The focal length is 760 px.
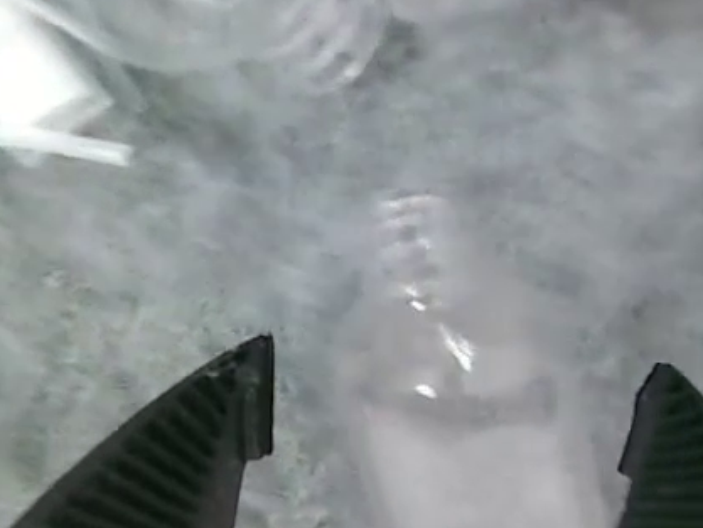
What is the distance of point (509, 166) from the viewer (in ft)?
0.450

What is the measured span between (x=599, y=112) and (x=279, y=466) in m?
0.096

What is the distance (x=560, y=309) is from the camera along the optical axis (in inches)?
5.87

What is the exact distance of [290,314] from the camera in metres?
0.149

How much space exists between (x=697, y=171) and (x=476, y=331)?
0.050 meters

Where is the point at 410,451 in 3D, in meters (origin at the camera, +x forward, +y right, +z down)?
(0.162, 0.012, 0.040)

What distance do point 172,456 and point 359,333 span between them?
2.17 inches

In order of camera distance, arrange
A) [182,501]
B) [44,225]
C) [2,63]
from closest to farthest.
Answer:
1. [182,501]
2. [2,63]
3. [44,225]

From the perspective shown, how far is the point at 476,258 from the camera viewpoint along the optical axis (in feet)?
0.475

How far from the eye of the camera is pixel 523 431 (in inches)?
6.29

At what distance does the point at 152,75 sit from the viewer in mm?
131

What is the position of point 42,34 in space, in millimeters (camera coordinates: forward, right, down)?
(125, -51, -38)

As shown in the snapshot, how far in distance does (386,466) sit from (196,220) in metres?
0.067

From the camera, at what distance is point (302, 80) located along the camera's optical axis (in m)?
0.131

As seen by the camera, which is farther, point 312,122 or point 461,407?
point 461,407

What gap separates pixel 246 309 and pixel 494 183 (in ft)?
0.175

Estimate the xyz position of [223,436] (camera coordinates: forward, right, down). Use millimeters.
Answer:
(111, -19, 25)

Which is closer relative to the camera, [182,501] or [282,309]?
[182,501]

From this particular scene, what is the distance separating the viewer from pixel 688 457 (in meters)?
0.102

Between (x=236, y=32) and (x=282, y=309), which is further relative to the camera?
(x=282, y=309)

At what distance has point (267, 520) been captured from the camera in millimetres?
169

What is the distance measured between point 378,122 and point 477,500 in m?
0.086

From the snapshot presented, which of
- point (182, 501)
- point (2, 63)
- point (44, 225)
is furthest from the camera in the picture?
point (44, 225)
